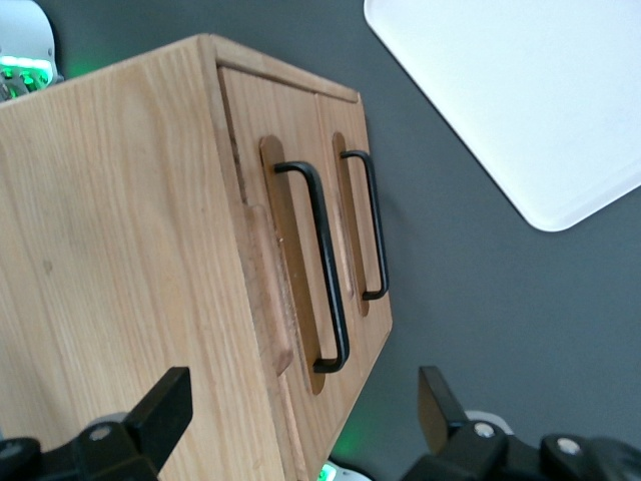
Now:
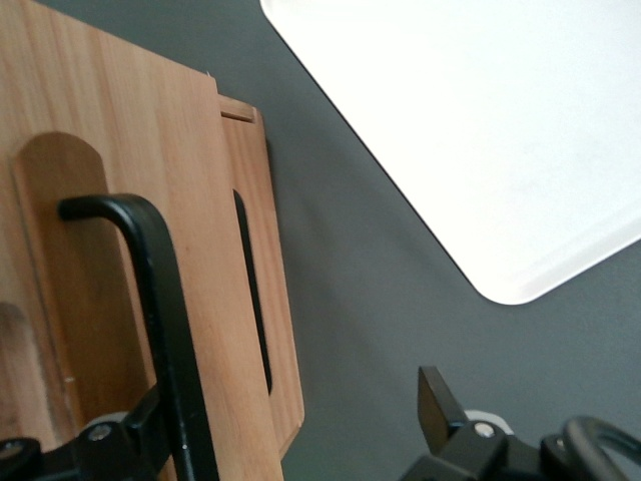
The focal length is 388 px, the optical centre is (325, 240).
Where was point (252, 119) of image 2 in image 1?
[357, 101]
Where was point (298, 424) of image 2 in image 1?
[388, 329]
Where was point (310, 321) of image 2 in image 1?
[398, 251]
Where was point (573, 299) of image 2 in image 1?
[600, 225]
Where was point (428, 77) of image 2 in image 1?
[493, 65]
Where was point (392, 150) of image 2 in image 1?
[464, 121]
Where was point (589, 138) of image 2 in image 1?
[615, 107]
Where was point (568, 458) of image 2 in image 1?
on the gripper
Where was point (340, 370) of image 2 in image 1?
[420, 287]
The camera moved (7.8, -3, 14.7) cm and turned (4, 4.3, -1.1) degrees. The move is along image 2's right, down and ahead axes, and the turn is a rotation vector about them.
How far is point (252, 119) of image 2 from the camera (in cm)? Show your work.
In image 1: (357, 101)
Lens distortion: small
Without the rotation = (357, 101) rotated by (-4, -4.3, 1.1) degrees = (330, 132)
Disparity in x = 330 - 252 = 78 px
Pixels from centre = 330 - 325 = 5 px
Depth = (focal length * move right - pixels from centre * move ahead) / disparity = (388 * 7.8 - 5 * 14.7) / 78 = (3026.4 - 73.5) / 78 = 2952.9 / 78 = 37.9 cm
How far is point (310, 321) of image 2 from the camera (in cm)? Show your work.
In image 1: (398, 251)
Lens distortion: small
Without the rotation = (398, 251) rotated by (-4, -4.3, 1.1) degrees = (368, 279)
Disparity in x = 368 - 310 = 58 px
Pixels from centre = 368 - 325 = 43 px
Depth = (focal length * move right - pixels from centre * move ahead) / disparity = (388 * 7.8 - 43 * 14.7) / 58 = (3026.4 - 632.1) / 58 = 2394.3 / 58 = 41.3 cm
